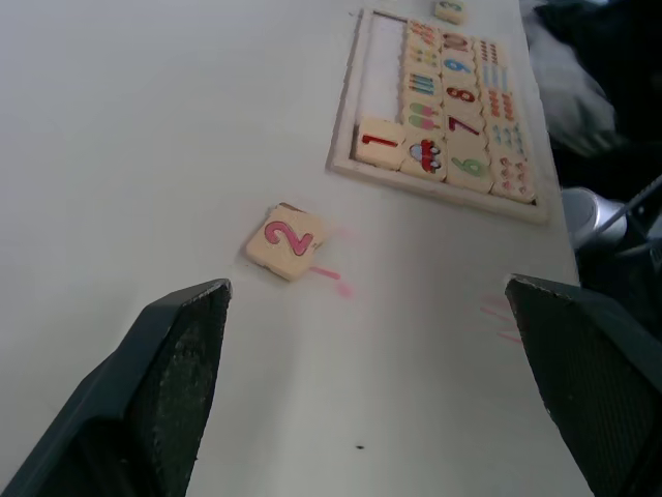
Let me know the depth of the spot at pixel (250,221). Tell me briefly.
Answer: 19.1cm from the camera.
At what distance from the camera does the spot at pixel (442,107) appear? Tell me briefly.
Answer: Estimated at 27.4cm.
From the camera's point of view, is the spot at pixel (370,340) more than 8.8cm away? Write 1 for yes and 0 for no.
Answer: 1
